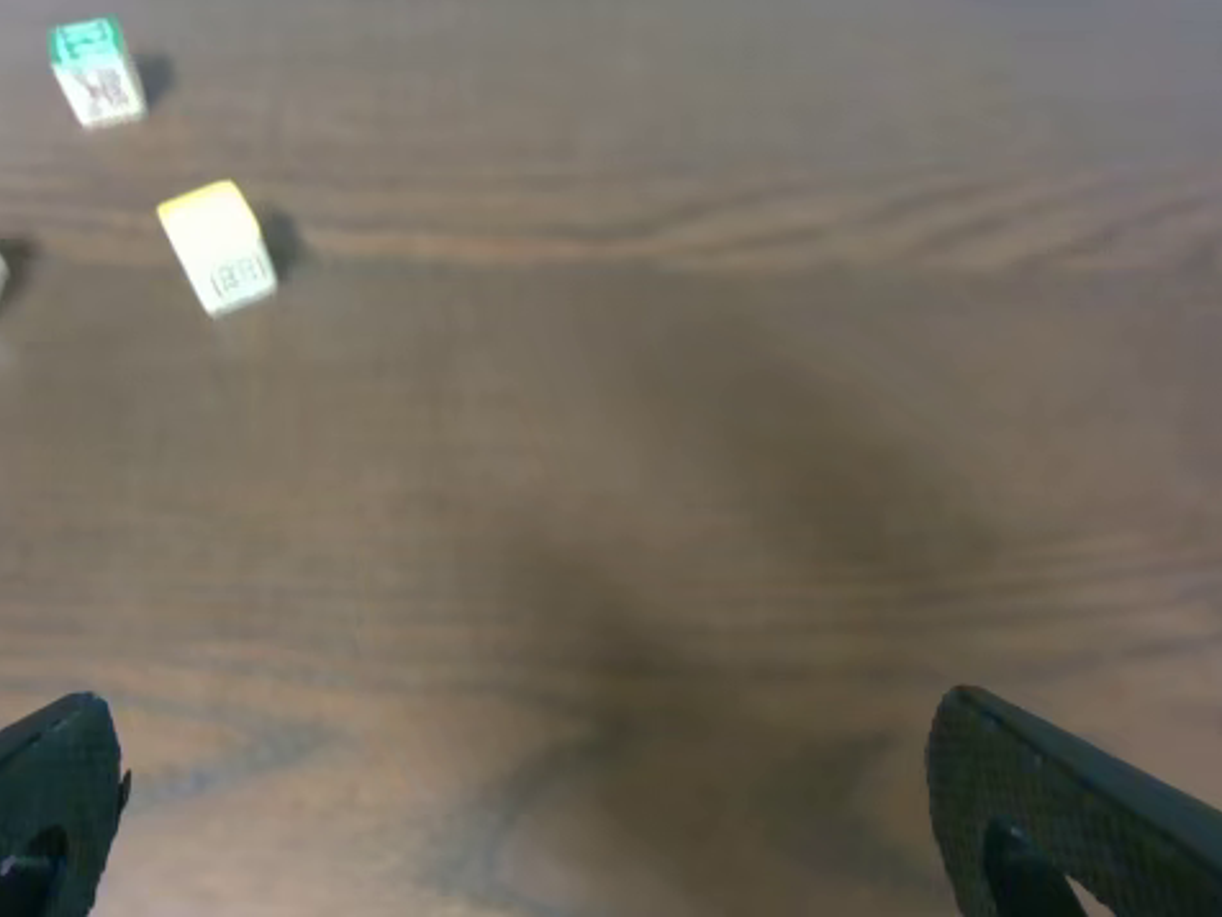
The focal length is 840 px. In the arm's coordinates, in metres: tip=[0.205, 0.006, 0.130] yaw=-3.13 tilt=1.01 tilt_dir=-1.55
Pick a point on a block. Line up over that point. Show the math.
Block: at (206, 219)
Spot straight below the gripper: (518, 889)
Offset right in the image ~ -0.115 m
Offset up in the image ~ 0.211 m
Image right, in the arm's axes = (cos(yaw), sin(yaw)) = (cos(-3.13), sin(-3.13)) = (-1.000, -0.012)
Image up, in the arm's axes = (-sin(yaw), cos(yaw)) = (0.012, -1.000)
Move = offset right * image right + offset up * image up = -0.115 * (-1.000, -0.012) + 0.211 * (0.012, -1.000) = (0.118, -0.210) m
New position = tip + move = (0.205, 0.006) + (0.118, -0.210) = (0.323, -0.204) m
Length of the move = sqrt(0.118**2 + (-0.210)**2) = 0.241 m
Lined up before moving (within 0.02 m)? 0.241 >= 0.02, so no
